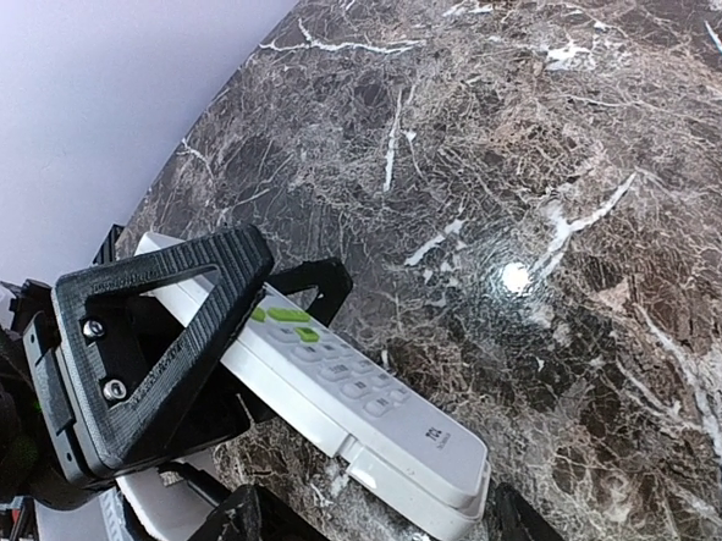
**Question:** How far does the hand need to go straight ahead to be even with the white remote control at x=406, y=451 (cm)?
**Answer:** Approximately 0.9 cm

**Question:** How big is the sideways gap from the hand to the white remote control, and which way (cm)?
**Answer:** 0.8 cm to the right

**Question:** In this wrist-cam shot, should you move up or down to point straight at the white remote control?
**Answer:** Up

